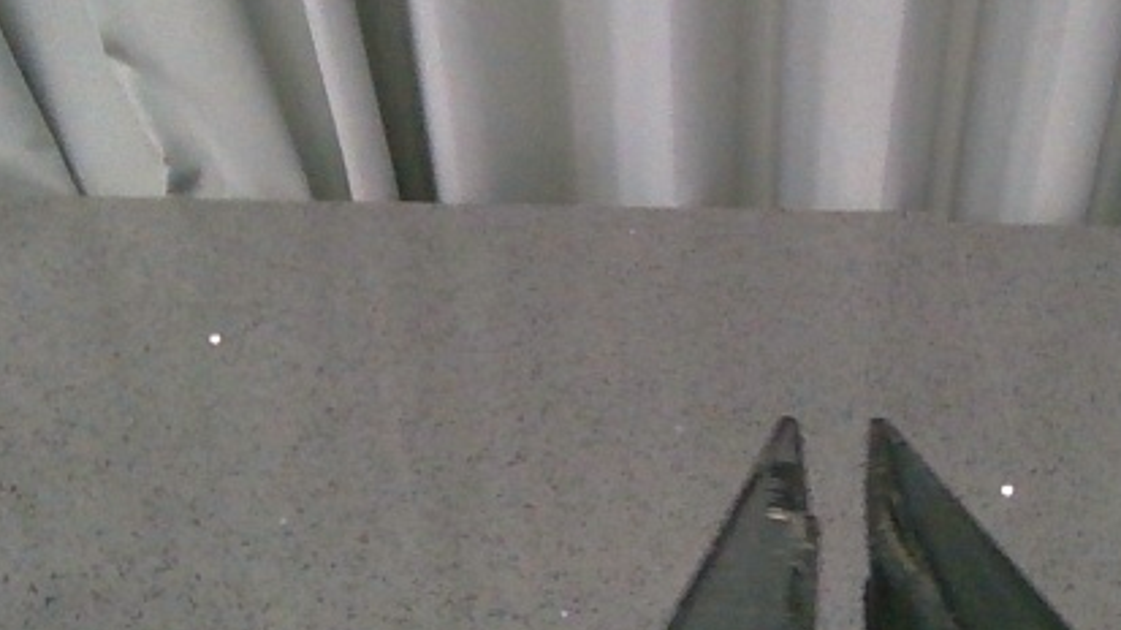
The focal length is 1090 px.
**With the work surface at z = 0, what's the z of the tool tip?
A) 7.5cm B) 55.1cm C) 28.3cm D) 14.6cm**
C

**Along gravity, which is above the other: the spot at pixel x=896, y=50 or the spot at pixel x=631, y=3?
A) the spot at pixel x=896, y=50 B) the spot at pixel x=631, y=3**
B

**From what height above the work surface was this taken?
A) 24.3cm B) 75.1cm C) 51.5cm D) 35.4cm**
D

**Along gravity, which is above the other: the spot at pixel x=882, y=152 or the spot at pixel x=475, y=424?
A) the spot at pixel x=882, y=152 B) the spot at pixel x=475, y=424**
A

